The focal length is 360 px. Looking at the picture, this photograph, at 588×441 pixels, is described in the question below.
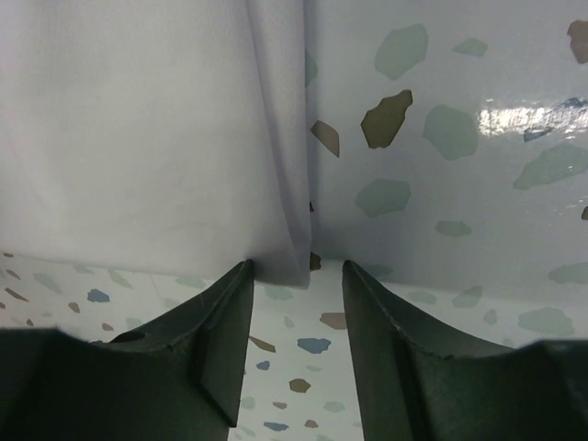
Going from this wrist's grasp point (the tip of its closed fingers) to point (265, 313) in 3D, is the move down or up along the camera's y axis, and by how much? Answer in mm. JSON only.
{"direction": "down", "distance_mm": 26}

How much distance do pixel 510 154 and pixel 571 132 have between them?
16 millimetres

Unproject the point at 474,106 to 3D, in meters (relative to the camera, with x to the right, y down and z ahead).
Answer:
(0.050, -0.035, 0.103)

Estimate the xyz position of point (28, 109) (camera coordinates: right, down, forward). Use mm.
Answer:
(-102, -43, 133)

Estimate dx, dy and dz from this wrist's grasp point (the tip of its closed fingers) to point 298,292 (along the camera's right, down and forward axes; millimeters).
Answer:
(0, 13, 17)

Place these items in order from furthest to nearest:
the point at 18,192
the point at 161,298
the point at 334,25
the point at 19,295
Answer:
1. the point at 19,295
2. the point at 161,298
3. the point at 18,192
4. the point at 334,25

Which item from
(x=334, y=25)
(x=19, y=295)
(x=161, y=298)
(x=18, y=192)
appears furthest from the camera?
(x=19, y=295)

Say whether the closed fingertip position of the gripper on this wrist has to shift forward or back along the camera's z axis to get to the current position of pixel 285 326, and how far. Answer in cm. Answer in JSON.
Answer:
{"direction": "forward", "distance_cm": 3.4}

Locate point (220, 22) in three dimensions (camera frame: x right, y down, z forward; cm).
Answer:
(-2.3, -5.8, 10.3)

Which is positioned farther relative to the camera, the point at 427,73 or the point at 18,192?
the point at 18,192

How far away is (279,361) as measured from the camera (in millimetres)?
202

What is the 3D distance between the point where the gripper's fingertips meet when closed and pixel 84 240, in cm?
10.2

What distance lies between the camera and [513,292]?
135 mm

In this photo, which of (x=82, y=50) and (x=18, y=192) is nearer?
(x=82, y=50)

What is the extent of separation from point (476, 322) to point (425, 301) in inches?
0.88

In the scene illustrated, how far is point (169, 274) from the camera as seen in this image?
17.0 cm

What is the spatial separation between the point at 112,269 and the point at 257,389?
114 mm

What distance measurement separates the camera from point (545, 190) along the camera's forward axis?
111mm

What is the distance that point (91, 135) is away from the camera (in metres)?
0.134

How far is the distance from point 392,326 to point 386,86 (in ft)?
0.227

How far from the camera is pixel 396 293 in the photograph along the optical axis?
151 millimetres

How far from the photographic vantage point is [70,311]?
23.8 cm

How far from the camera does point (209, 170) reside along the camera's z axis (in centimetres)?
12.9

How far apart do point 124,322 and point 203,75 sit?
17.8 cm

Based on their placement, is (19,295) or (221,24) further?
(19,295)

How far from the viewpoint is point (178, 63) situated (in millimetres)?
111

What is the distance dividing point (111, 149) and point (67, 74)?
0.028 meters
